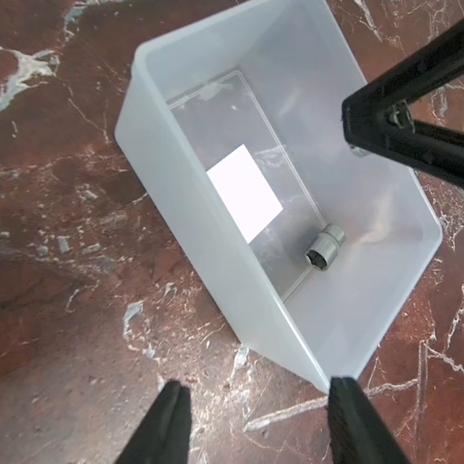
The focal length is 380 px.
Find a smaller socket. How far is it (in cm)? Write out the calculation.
Pixel: (323, 252)
Edge pixels: (313, 265), (340, 227)
Apparent size = √((340 − 313)² + (265 − 227)²) = 47 px
Actual size ≈ 2.7 cm
Distance = focal length × actual size ÷ apparent size = 380 × 2.7 ÷ 47 = 21.8 cm
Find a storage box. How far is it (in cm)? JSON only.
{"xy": [246, 79], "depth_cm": 24.3}
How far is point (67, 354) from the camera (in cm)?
16.3
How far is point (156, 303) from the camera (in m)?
0.188
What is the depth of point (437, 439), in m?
0.277
